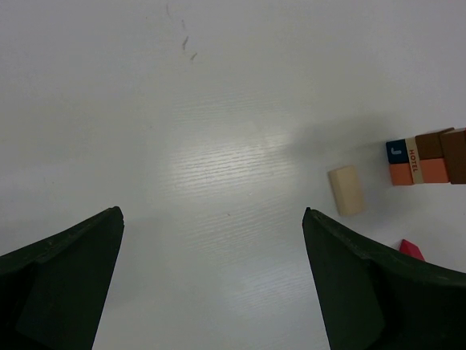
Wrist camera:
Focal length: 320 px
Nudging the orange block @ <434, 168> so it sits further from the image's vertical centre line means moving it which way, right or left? Right.
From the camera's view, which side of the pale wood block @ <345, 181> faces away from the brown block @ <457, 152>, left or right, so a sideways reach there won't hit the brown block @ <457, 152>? Left.
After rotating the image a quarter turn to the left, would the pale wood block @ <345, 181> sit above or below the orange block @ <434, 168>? Below.
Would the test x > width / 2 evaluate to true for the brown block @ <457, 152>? Yes.
